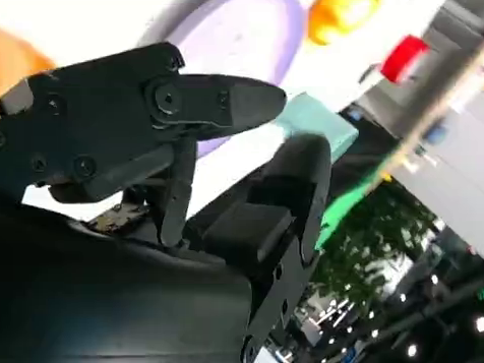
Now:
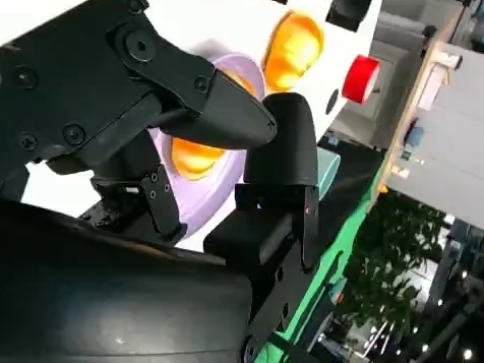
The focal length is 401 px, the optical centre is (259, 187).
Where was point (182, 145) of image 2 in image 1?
hidden
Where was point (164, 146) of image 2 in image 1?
hidden
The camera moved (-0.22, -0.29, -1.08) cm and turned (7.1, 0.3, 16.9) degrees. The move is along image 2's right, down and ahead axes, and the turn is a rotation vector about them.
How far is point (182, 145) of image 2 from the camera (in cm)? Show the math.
Same point in image 1: hidden, so can't triangulate
Depth by eye ≈ 35.2 cm
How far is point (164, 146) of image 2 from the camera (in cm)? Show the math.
Same point in image 1: hidden, so can't triangulate
Depth by eye ≈ 34.9 cm
